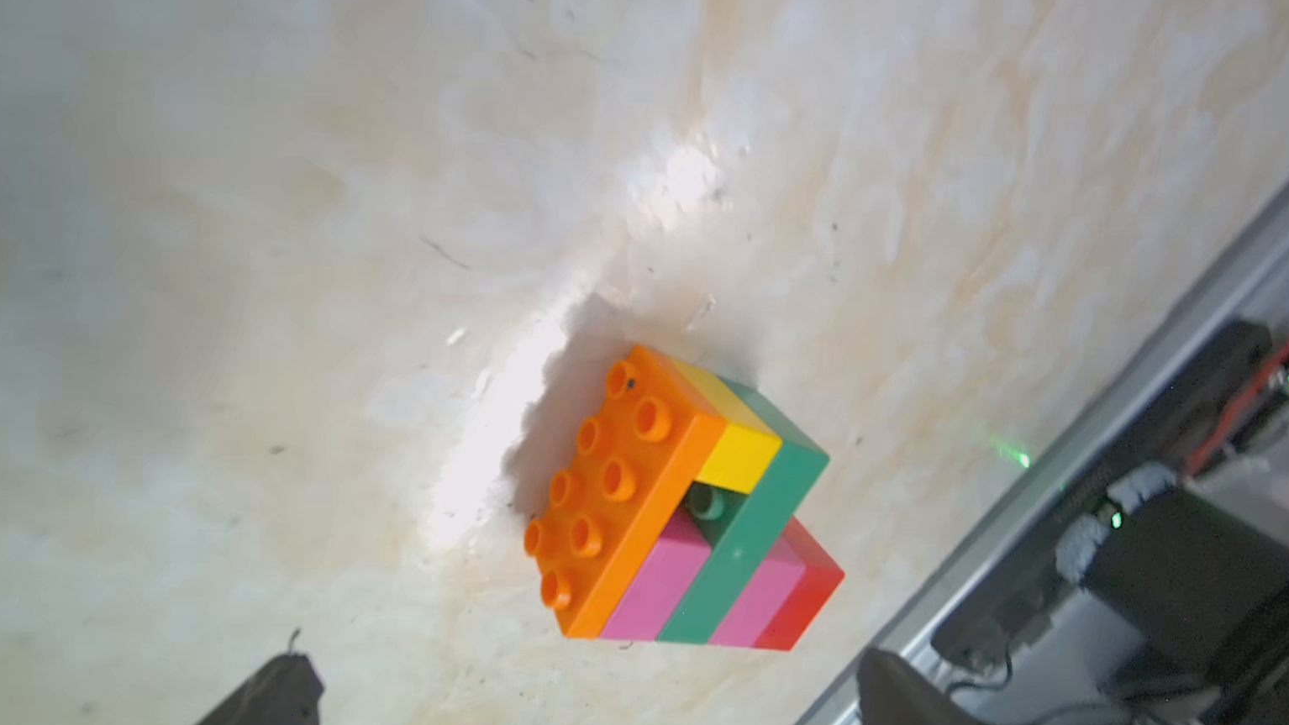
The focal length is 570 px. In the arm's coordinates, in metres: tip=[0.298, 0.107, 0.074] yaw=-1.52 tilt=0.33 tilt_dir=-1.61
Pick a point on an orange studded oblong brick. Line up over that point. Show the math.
Orange studded oblong brick: pixel (647, 443)
Going straight down, the gripper lands at: (514, 434)
Offset right in the image ≈ 0.026 m
Offset up in the image ≈ 0.009 m
Image right, in the arm's axes = (cos(yaw), sin(yaw)) = (cos(-1.52), sin(-1.52)) = (0.051, -0.999)
Image up, in the arm's axes = (-sin(yaw), cos(yaw)) = (0.999, 0.051)
Move = offset right · image right + offset up · image up = 0.026 · (0.051, -0.999) + 0.009 · (0.999, 0.051) = (0.010, -0.026) m
Target = tip + move = (0.298, 0.107) + (0.010, -0.026) = (0.308, 0.081) m
Distance to move = √(0.010² + (-0.026)²) = 0.028 m
Lined up already (within 0.02 m)? 0.028 ≥ 0.02, so no
